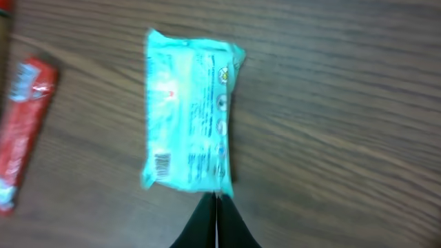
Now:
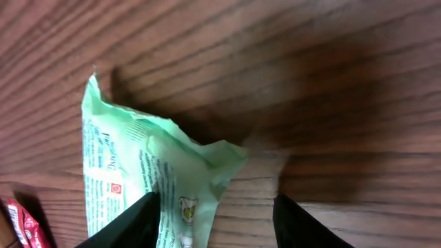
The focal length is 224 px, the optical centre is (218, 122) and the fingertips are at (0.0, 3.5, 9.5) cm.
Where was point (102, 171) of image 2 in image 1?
[162, 84]
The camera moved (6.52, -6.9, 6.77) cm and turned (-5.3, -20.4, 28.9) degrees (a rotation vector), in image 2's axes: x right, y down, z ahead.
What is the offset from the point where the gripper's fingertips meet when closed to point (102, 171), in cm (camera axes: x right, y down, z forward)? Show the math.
In image 1: (162, 84)
Lens distortion: small
Corrected for the turn = (162, 84) rotated by (5.3, 20.4, -28.9) degrees = (223, 77)
Parallax in x = 223 - 102 = 121 px
Pixels from centre = 223 - 218 = 5 px
Depth = (focal length * move right - pixels from centre * move ahead) / parallax = (224 * 6.52 - 5 * 6.77) / 121 = (1460.48 - 33.85) / 121 = 1426.63 / 121 = 11.8 cm
Right of the camera = (x - centre x) * depth / focal length = (102 - 218) * 11.8 / 224 = -6.1 cm
Down from the camera = (y - centre y) * depth / focal length = (171 - 122) * 11.8 / 224 = 2.6 cm
From the fingertips = (right, down, depth) - fingertips = (-6.1, 2.6, 11.8) - (0.0, 3.5, 9.5) = (-6.1, -0.9, 2.3) cm
Between the fingers? no
